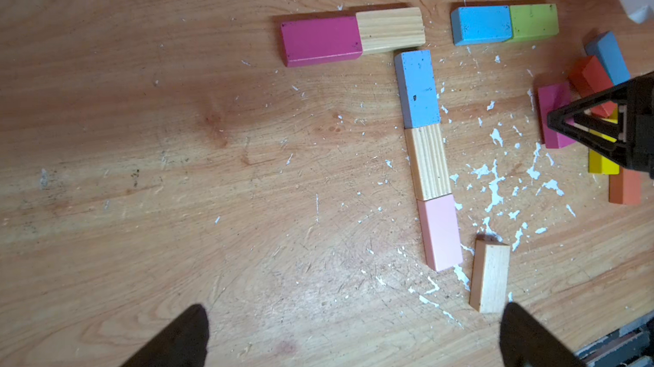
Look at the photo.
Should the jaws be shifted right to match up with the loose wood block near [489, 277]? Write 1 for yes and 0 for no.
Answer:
1
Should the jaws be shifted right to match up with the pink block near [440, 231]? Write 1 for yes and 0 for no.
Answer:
1
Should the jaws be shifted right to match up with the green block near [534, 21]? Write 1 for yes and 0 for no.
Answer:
1
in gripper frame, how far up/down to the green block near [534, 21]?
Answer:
68 mm up
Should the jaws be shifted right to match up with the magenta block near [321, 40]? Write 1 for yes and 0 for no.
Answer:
0
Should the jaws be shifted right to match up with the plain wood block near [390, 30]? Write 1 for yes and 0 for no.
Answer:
1
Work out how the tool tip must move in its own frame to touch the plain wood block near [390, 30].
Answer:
30 mm to the right, 65 mm up, 197 mm forward
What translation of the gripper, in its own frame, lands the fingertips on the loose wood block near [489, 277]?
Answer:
126 mm to the right, 131 mm down, 131 mm forward
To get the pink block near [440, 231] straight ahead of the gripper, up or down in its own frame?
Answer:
down
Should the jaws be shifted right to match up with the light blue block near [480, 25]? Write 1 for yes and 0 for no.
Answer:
1
